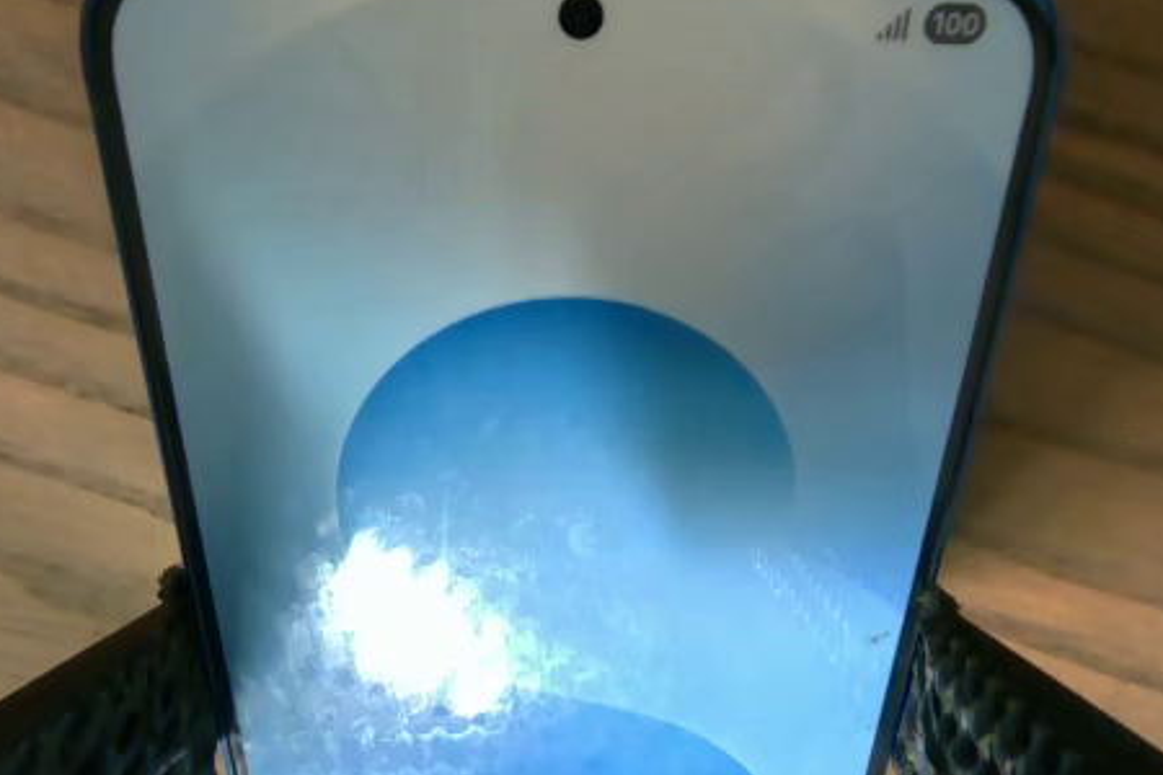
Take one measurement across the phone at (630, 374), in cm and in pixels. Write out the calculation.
Actual span ≈ 7.0 cm
Edges: (148, 374), (983, 374)
Apparent span = 983 - 148 = 835 px
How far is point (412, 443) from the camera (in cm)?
7.2
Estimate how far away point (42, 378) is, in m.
0.097
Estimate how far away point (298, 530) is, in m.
0.076
